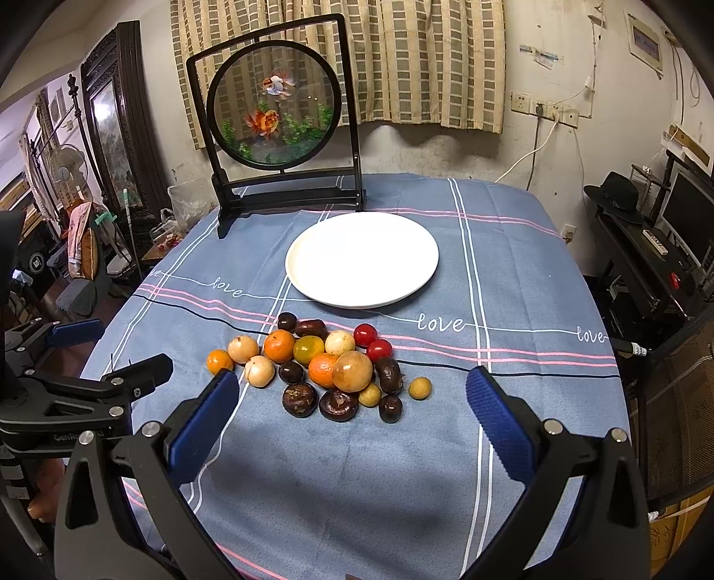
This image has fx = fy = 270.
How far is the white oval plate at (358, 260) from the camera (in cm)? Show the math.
True span ≈ 25.4 cm
Edge pixels: (285, 270), (437, 249)
Span in pixels = sqrt((437 - 285)^2 + (270 - 249)^2) = 153 px
Depth = focal length * true span / span in pixels = 270 * 25.4 / 153 = 44.8 cm
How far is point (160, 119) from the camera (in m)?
1.065
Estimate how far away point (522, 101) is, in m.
0.756
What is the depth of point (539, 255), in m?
0.424
